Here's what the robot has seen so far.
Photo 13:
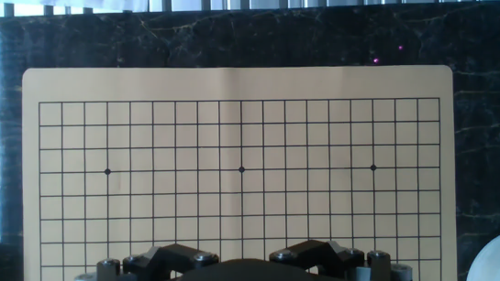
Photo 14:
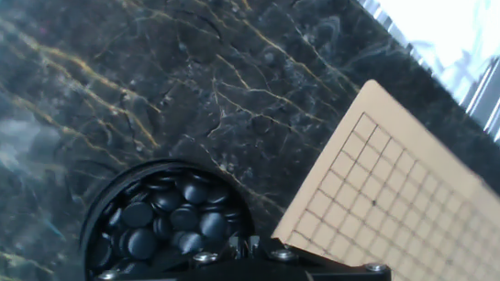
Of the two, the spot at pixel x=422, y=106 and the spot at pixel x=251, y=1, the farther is the spot at pixel x=422, y=106.
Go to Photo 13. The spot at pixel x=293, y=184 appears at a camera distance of forty-three centimetres.
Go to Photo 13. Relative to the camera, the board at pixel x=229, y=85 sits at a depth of forty-two centimetres.
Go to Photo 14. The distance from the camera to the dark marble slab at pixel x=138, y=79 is thirty-three centimetres.
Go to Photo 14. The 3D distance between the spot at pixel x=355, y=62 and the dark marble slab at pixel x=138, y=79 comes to twenty-two centimetres.
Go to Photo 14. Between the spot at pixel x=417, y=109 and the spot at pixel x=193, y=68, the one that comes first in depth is the spot at pixel x=193, y=68.
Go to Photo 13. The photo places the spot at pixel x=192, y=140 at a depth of forty-two centimetres.
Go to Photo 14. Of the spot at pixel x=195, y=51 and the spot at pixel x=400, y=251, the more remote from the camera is the spot at pixel x=400, y=251.
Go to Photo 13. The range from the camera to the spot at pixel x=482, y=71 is forty-three centimetres.
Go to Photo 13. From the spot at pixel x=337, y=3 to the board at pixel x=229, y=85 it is fourteen centimetres.
